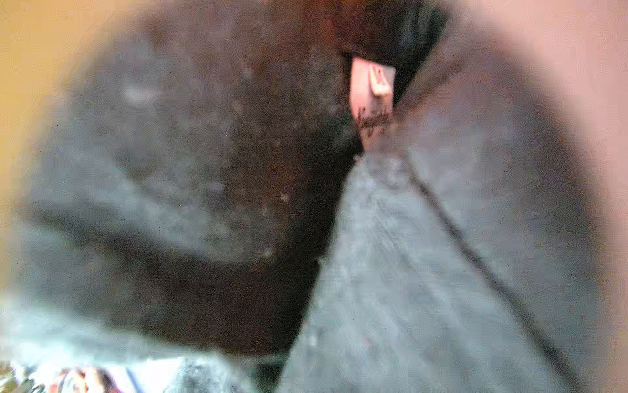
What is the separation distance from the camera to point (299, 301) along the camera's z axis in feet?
0.328

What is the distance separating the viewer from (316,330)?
0.070 metres

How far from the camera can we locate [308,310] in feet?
0.257

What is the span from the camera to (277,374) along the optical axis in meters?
0.098

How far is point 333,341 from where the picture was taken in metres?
0.065

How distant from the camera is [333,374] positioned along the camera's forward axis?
0.197 feet

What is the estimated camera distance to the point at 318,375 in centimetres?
6.0
